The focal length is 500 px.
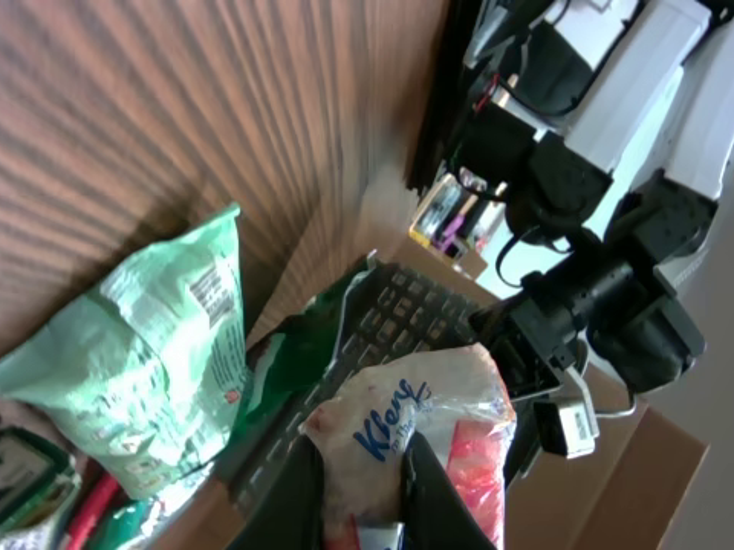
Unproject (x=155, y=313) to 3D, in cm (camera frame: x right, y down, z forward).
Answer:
(-6.3, 1.2, 14.7)

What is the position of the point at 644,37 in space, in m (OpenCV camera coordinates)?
(0.249, -0.213, 0.441)

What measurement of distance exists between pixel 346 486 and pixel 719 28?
0.558 m

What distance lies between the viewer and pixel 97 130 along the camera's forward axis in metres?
0.110

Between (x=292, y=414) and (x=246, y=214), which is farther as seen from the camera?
(x=292, y=414)

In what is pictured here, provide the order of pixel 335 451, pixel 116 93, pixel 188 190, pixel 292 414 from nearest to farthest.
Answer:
pixel 335 451 < pixel 116 93 < pixel 188 190 < pixel 292 414

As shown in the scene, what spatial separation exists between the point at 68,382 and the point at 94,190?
2.02 inches

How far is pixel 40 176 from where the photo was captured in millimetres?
105

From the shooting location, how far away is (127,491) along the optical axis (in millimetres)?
200

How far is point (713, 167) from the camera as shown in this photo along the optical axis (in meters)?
0.419

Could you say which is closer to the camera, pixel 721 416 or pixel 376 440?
pixel 376 440

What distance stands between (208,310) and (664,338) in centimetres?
37.8

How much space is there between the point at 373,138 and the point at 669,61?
30.7 centimetres

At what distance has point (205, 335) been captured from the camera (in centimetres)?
16.8

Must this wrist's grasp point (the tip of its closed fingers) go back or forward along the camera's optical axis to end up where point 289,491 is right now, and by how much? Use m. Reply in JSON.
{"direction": "back", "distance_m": 0.027}

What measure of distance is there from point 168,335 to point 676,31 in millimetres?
506

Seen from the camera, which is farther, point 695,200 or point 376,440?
point 695,200

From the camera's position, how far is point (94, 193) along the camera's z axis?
12.1 cm

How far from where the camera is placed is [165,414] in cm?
17.3

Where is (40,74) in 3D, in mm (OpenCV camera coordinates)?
(-60, -37, 90)

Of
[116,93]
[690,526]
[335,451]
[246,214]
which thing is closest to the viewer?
[335,451]

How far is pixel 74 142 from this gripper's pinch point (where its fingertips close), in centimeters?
9.0

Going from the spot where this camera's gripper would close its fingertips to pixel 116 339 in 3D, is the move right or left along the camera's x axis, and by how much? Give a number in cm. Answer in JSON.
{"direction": "left", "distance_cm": 7.0}

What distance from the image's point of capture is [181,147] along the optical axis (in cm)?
14.2

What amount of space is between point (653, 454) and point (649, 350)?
0.747 metres

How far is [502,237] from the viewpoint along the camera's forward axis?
196.4cm

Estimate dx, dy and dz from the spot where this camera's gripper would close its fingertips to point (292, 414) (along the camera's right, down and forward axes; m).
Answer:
(-0.080, 0.119, 0.448)
